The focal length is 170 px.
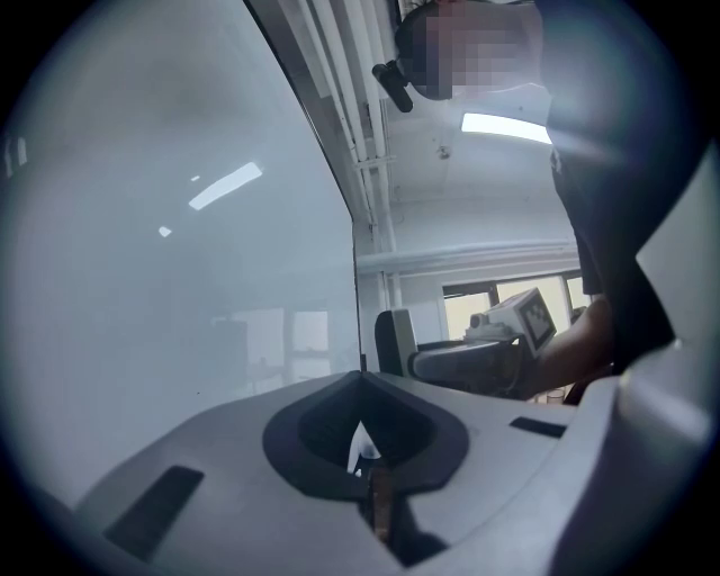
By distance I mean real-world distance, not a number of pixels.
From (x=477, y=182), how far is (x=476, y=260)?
60.75 inches

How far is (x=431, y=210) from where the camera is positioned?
2460 millimetres

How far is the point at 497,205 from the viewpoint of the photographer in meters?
2.34

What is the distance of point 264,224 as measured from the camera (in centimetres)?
18.9

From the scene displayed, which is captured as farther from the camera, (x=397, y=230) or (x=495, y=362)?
(x=397, y=230)

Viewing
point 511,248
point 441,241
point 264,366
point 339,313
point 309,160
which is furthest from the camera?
point 441,241

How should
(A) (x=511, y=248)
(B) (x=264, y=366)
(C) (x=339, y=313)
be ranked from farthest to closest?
(A) (x=511, y=248) → (C) (x=339, y=313) → (B) (x=264, y=366)

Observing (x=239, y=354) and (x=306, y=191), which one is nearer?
(x=239, y=354)

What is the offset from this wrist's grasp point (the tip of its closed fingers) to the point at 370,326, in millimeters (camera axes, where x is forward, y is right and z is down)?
(2141, 129, 466)

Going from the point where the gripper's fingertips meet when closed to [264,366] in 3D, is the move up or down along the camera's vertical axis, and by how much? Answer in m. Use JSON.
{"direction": "down", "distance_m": 0.035}

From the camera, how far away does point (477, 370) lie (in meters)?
0.14

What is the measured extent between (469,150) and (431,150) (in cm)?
56.8

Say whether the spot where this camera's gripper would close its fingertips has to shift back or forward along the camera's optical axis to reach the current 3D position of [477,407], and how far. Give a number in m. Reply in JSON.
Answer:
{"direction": "back", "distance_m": 0.060}

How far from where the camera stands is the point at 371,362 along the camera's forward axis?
82.82 inches

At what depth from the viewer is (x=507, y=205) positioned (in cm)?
232.2

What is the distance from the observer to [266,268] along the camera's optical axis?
18.9 centimetres

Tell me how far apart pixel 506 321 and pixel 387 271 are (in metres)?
2.10

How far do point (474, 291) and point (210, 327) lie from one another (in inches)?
117.67

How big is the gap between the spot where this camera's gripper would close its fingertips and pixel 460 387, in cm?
10.3

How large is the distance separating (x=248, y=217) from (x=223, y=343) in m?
0.13

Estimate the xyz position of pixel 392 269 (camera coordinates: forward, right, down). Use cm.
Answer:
(217.3, 41.0, -24.6)

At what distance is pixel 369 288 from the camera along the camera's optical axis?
2.42 metres

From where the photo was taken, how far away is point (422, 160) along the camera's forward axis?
201.3 cm

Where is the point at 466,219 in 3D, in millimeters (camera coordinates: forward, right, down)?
(2336, 1676, -1087)

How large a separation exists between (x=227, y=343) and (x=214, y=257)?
0.08 m

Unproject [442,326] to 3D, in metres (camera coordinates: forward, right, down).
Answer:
(2.232, 1.159, 0.544)

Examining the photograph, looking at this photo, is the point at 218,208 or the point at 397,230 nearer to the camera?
the point at 218,208
